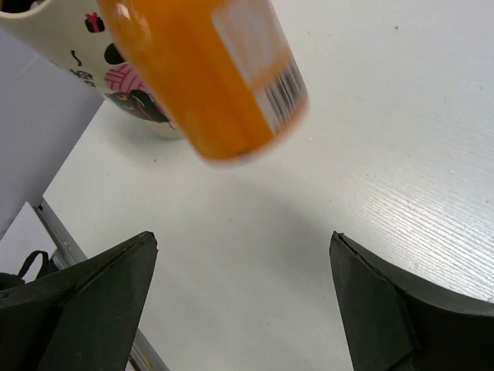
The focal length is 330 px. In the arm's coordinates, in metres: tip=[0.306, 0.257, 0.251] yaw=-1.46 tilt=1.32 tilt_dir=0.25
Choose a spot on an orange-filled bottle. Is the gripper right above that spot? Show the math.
Orange-filled bottle: at (214, 58)
Where the gripper would land: (353, 297)
Offset right in the image ≈ 0.018 m (as if seen from straight overhead; perspective puts the point's pixel left of the landing spot)
Offset up in the image ≈ 0.050 m
Image right, in the arm's axes = (cos(yaw), sin(yaw)) = (cos(-1.46), sin(-1.46)) = (0.111, -0.994)
Image up, in the arm's axes = (-sin(yaw), cos(yaw)) = (0.994, 0.111)
Move = offset right × image right + offset up × image up = 0.018 × (0.111, -0.994) + 0.050 × (0.994, 0.111) = (0.052, -0.012) m
Goal = tip + move = (0.306, 0.257) + (0.052, -0.012) = (0.358, 0.245) m
Distance to move = √(0.052² + (-0.012)²) = 0.053 m
Lined up (within 0.02 m)? 0.053 ≥ 0.02, so no
